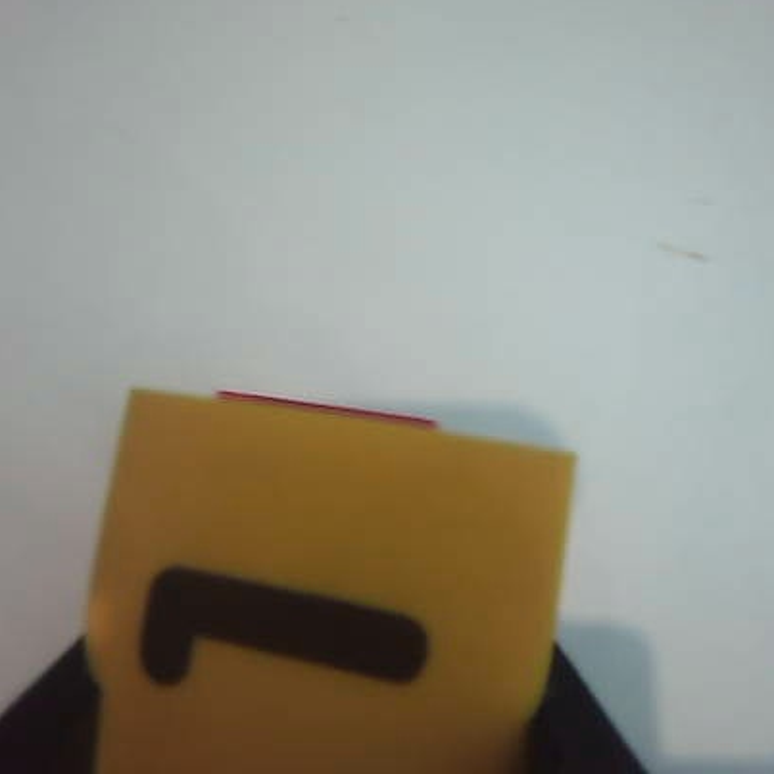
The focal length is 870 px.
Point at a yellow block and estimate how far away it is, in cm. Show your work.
Location: (325, 600)
Edge pixels: (94, 578), (552, 631)
Size in the image = √((552 - 94)² + (631 - 578)²) = 461 px
Actual size ≈ 4.8 cm
Depth = focal length · actual size / size in the image = 870 · 4.8 / 461 = 9.1 cm
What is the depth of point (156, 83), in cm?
29.2
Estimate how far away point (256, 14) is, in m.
0.301
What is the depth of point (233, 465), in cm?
9.6
